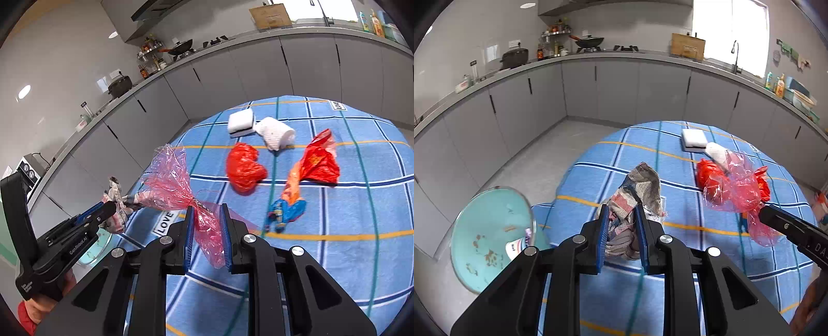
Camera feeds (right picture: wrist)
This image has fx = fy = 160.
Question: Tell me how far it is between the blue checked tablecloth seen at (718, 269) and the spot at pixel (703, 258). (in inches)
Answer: 0.6 in

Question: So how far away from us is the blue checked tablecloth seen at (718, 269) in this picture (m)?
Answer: 0.050 m

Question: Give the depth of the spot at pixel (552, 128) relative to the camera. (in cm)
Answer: 157.7 cm

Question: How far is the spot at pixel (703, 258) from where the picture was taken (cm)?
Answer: 6.5 cm

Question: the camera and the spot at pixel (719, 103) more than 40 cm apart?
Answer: yes

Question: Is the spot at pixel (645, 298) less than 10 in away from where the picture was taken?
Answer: yes

